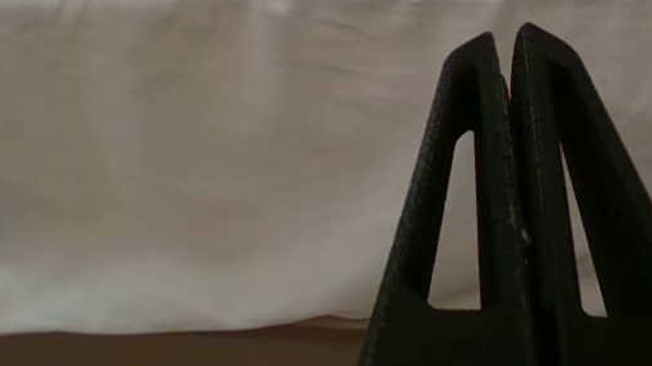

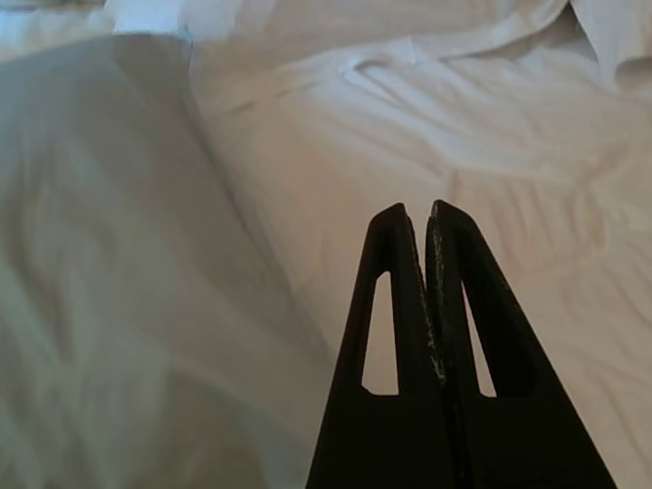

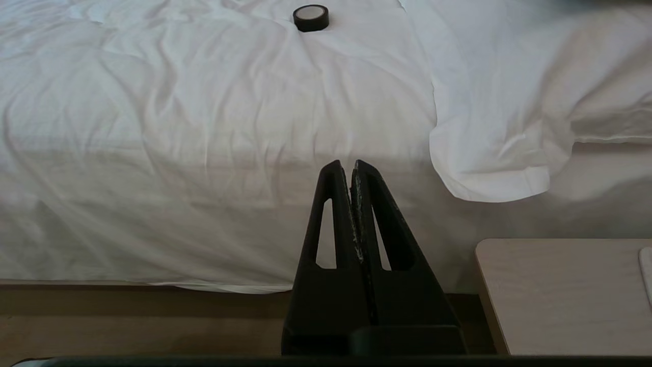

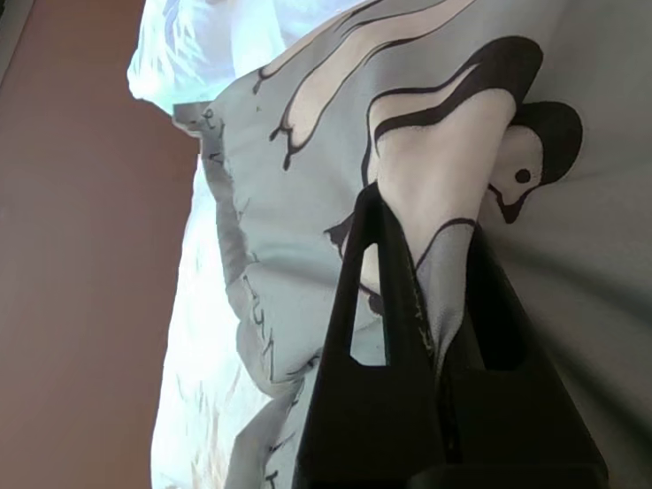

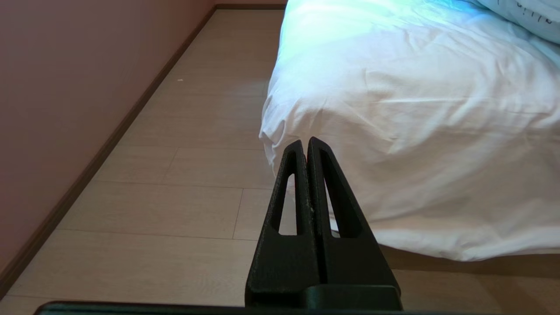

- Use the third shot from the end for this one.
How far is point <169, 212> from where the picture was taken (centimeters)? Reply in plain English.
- Seen from the camera, point <169, 212> lies at a depth of 36.5 cm.
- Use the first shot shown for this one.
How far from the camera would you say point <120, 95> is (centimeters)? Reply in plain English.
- The depth of point <120, 95> is 40.8 cm.
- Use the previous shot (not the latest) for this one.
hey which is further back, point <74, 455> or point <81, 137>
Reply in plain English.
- Ranking point <74, 455> and point <81, 137> by depth, the farther comes out as point <81, 137>.
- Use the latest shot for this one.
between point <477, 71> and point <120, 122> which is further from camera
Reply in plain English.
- Between point <477, 71> and point <120, 122>, the greater distance from the camera belongs to point <120, 122>.
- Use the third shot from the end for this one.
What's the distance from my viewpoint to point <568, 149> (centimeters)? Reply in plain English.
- The camera's distance to point <568, 149> comes out to 26.2 cm.
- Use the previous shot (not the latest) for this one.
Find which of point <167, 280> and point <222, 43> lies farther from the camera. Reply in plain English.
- Looking at point <167, 280> and point <222, 43>, the one further back is point <167, 280>.
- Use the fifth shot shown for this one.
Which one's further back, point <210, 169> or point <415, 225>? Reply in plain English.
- Between point <415, 225> and point <210, 169>, the one that lies farther from the camera is point <210, 169>.
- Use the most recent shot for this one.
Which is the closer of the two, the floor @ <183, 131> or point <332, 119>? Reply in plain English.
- Depth-wise, of the floor @ <183, 131> and point <332, 119>, the nearer is point <332, 119>.
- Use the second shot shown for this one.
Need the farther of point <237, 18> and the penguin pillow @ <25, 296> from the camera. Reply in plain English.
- Seen from the camera, of point <237, 18> and the penguin pillow @ <25, 296> the further one is point <237, 18>.
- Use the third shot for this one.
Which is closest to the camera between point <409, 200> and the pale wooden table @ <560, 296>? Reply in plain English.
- Out of point <409, 200> and the pale wooden table @ <560, 296>, closest to the camera is the pale wooden table @ <560, 296>.
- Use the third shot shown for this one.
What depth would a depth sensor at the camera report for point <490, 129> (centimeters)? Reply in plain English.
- The camera sees point <490, 129> at a depth of 25.3 cm.
